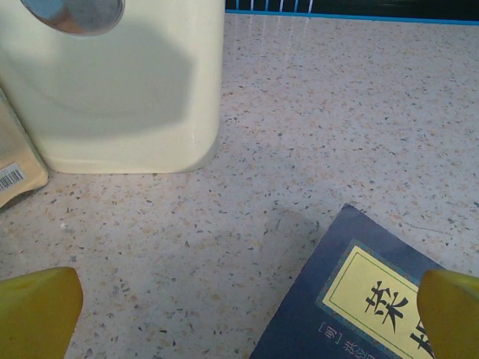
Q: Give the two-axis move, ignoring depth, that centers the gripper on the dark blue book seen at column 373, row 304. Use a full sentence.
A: Centering the claw on the dark blue book seen at column 373, row 304 means moving it 55 mm right and 49 mm down.
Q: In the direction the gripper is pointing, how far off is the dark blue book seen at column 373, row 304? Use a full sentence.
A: Ignoring sideways offset, the dark blue book seen at column 373, row 304 is ahead of the fingertips along the tool axis by 37 mm.
